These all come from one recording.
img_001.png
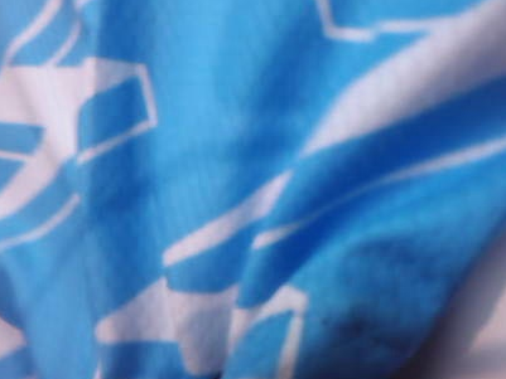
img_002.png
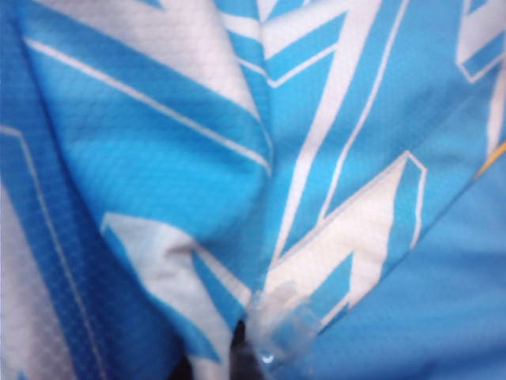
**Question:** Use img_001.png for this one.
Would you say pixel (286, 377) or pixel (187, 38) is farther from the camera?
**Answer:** pixel (187, 38)

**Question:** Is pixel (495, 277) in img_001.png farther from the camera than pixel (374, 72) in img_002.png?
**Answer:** no

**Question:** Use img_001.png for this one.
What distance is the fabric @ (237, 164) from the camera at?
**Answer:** approximately 0.109 metres

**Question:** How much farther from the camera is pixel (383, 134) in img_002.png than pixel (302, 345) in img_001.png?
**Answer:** 0.061 metres

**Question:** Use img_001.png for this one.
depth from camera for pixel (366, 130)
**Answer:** approximately 0.089 metres

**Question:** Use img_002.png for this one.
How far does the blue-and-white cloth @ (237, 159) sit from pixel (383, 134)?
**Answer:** approximately 0.073 metres

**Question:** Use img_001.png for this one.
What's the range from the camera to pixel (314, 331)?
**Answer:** approximately 0.092 metres

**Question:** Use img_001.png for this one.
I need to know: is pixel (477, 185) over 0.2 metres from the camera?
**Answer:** no

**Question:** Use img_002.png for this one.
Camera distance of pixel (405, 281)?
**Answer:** approximately 0.149 metres

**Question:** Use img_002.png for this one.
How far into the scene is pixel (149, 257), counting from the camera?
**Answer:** approximately 0.097 metres

